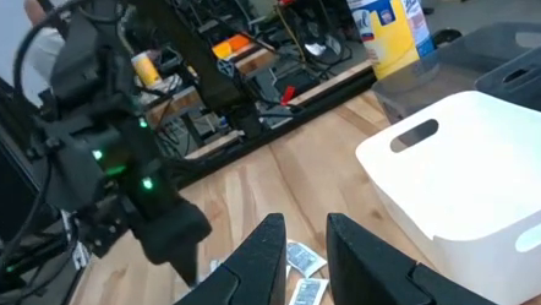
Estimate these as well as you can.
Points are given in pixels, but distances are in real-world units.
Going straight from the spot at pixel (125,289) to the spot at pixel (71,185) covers 0.267 m.
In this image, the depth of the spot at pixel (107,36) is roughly 0.412 m.
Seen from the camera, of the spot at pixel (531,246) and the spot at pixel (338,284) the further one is the spot at pixel (531,246).
